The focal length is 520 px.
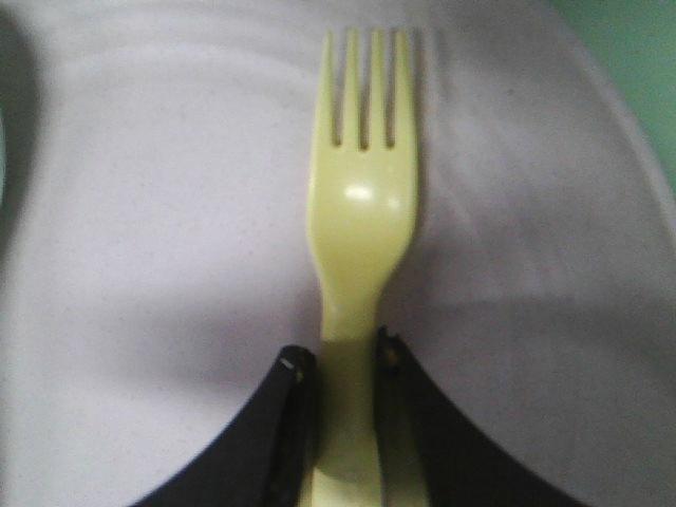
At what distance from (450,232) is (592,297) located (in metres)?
0.036

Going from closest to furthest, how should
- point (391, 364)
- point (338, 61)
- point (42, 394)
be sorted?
point (391, 364), point (338, 61), point (42, 394)

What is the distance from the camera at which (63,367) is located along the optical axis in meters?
0.142

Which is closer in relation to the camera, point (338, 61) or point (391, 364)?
point (391, 364)

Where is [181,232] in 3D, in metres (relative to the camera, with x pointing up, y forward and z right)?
(0.002, 0.134, -0.040)

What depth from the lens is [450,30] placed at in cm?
11.9

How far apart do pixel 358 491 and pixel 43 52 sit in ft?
0.420

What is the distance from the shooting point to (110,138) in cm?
13.2

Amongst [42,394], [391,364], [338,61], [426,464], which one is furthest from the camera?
[42,394]

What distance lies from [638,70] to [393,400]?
0.314 feet

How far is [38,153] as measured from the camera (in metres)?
0.134

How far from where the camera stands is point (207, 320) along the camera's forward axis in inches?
5.40

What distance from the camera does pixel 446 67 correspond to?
0.393 ft

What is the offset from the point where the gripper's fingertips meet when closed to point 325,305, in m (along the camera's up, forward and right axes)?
(0.017, 0.001, -0.005)

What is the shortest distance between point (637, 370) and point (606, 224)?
35 mm

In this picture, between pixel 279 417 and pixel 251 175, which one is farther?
pixel 251 175

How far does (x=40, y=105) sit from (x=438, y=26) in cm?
10.0

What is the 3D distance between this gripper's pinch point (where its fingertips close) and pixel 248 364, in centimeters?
3.4

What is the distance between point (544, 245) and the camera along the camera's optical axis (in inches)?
4.85

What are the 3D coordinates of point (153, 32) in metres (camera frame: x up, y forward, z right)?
(0.051, 0.128, -0.044)

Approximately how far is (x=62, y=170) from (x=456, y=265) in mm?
102

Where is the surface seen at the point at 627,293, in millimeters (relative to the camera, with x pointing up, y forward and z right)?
(-12, 122, 68)

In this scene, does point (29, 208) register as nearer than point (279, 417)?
No

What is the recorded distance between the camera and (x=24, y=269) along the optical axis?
138 millimetres

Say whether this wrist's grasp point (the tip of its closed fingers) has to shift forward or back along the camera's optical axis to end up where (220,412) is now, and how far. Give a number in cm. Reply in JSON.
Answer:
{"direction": "forward", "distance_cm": 2.4}

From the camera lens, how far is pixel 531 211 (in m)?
0.123

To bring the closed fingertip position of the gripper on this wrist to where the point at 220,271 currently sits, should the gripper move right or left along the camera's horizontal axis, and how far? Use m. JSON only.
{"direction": "left", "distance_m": 0.033}
